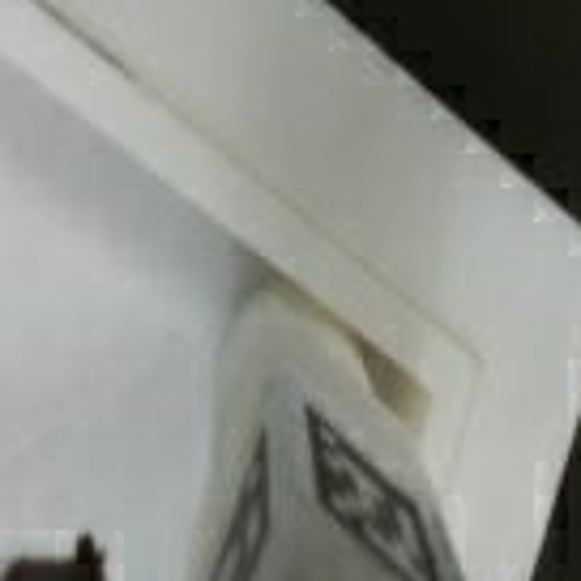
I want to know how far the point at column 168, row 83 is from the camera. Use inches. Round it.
5 inches
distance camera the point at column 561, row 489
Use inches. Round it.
6 inches
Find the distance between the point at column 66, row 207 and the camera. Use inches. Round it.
6 inches
